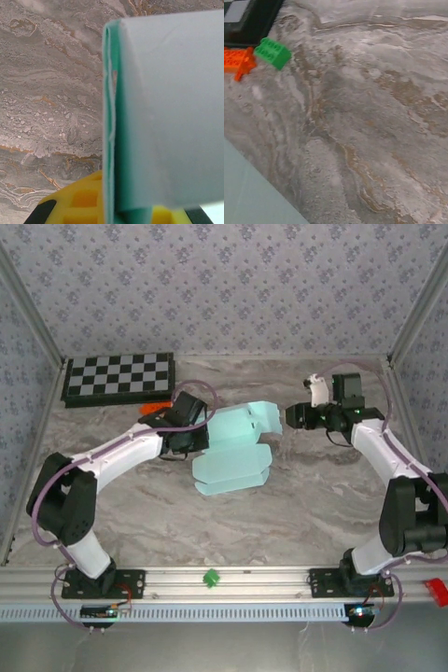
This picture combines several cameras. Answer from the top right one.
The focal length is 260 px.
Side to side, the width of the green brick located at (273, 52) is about three centimetres.
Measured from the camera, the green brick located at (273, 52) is thirty-seven centimetres away.
